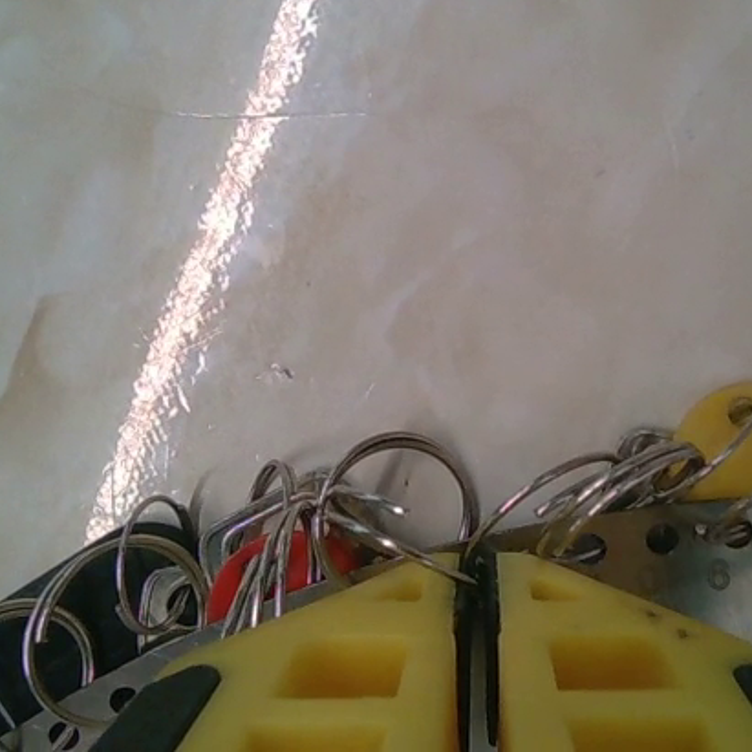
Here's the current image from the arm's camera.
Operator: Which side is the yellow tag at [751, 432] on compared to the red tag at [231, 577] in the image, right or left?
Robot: right
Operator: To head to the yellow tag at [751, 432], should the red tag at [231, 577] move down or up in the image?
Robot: up
